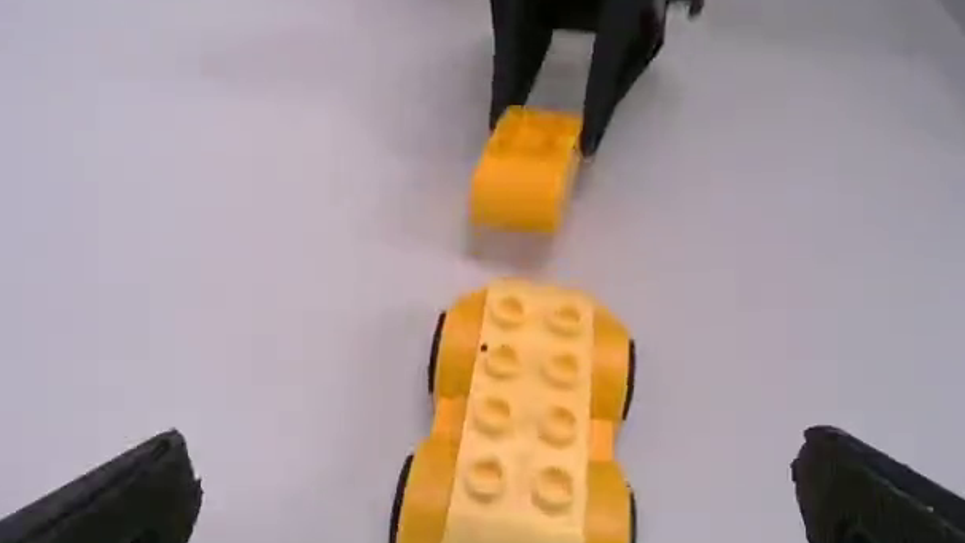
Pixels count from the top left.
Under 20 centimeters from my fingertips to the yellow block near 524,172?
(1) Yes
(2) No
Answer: (1) Yes
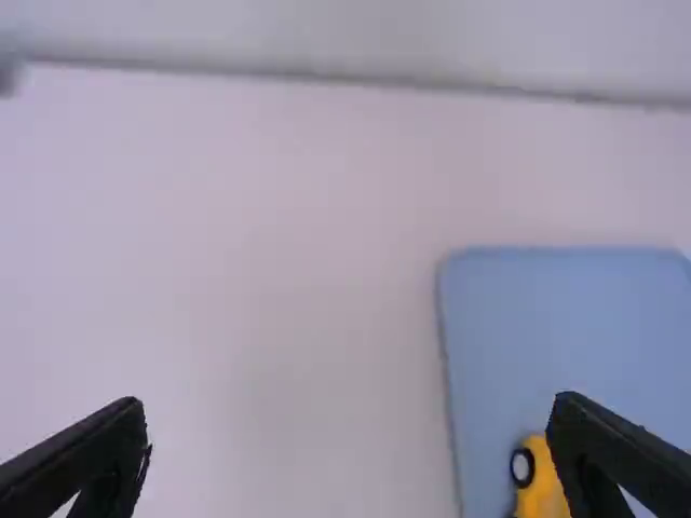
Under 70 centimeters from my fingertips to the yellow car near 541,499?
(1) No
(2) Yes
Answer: (2) Yes
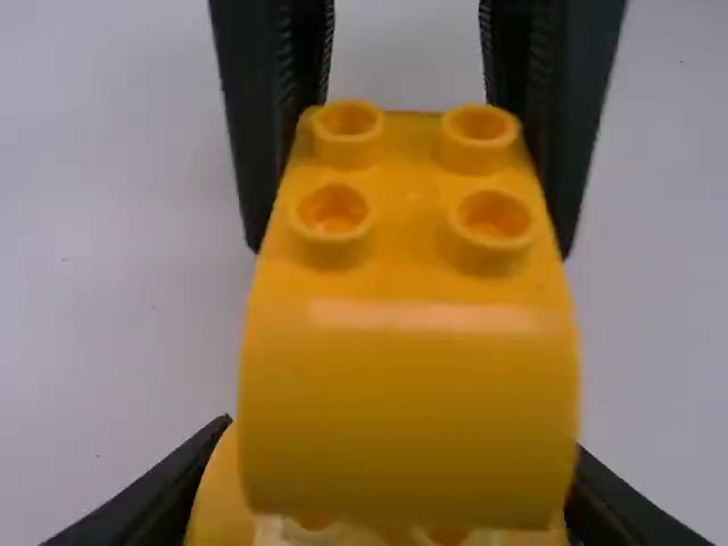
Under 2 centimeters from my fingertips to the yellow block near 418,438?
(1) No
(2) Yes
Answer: (1) No
